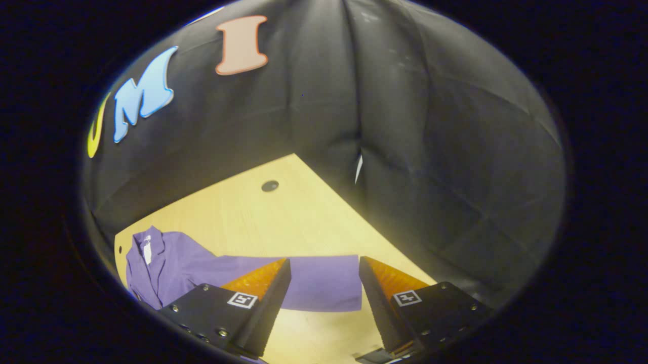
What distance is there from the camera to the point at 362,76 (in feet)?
1.249

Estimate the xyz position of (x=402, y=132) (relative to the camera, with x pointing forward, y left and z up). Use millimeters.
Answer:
(392, -217, 170)

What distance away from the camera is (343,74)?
1.260 ft

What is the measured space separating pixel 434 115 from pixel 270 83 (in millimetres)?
428

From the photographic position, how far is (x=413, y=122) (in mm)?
351

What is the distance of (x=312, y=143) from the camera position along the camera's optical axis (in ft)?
1.685

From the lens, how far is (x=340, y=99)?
17.34 inches

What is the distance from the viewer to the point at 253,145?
0.436 metres

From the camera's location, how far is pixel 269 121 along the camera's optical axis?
1.344ft

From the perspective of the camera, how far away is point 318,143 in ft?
1.706

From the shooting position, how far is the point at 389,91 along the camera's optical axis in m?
0.343

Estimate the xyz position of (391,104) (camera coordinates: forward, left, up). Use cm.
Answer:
(36.0, -18.0, 25.0)

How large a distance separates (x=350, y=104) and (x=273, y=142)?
279 mm

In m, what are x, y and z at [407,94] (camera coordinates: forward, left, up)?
(0.313, -0.211, 0.265)
